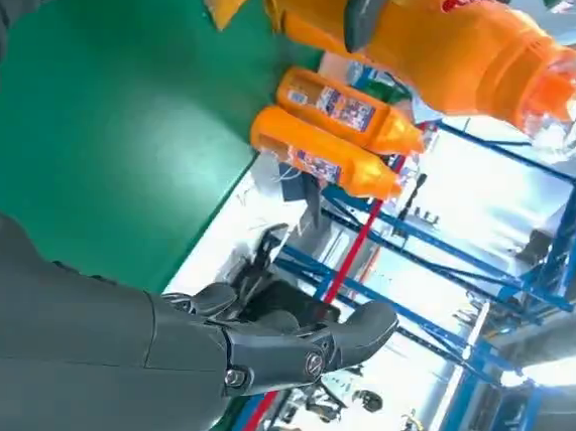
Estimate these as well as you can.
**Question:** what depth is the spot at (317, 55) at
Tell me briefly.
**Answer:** Somewhere near 87.2 centimeters.

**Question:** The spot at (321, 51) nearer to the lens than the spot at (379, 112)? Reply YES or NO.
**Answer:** NO

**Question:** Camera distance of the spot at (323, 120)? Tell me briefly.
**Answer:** About 75.9 centimeters.

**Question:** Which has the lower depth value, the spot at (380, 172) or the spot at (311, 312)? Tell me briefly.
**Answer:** The spot at (380, 172).

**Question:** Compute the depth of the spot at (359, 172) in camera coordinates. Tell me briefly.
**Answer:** I'd say 67.0 centimeters.

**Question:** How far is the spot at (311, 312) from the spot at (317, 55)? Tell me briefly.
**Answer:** About 140.8 centimeters.

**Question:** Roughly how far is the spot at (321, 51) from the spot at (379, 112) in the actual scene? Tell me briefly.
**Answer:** About 23.9 centimeters apart.

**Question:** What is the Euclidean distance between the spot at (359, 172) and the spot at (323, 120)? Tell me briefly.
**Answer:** They're about 14.2 centimeters apart.

